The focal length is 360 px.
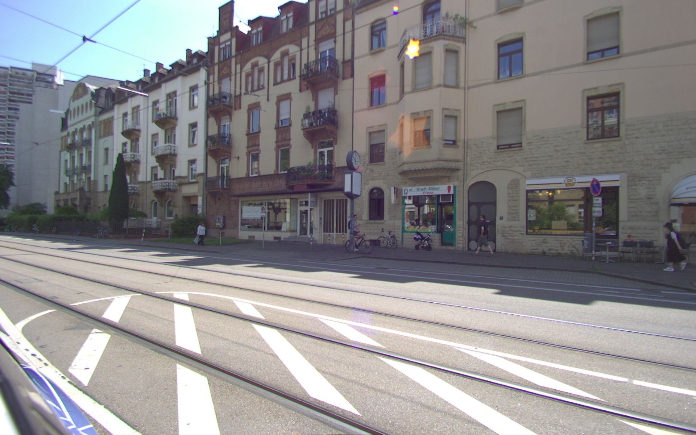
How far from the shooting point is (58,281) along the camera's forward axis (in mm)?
8910

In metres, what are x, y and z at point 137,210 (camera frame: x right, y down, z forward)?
(-22.82, -0.59, 40.31)

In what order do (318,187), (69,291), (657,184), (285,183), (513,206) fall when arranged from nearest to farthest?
(69,291), (657,184), (513,206), (318,187), (285,183)

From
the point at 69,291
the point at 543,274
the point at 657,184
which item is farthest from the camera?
the point at 657,184

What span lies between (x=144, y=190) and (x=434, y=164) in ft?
112

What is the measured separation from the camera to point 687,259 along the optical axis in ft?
39.6

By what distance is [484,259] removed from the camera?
52.7 ft

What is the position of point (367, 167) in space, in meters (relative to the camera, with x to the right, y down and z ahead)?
(1.58, -2.97, 22.79)

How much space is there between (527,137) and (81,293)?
18.2m

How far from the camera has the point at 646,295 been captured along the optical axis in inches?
344

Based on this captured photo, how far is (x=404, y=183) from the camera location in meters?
21.1

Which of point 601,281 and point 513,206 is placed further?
point 513,206

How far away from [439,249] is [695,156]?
35.7 feet

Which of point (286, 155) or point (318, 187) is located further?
point (286, 155)

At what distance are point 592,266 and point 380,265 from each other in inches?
315

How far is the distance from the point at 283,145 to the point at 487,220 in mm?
16447

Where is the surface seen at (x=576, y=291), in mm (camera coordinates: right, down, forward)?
(5903, 1848, 9123)

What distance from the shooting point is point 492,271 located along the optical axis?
13420 millimetres

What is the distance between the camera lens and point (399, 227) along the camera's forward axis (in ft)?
69.5

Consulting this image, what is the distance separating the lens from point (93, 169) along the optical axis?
4769 cm

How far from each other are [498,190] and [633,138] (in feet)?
18.5

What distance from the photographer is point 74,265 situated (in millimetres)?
12535
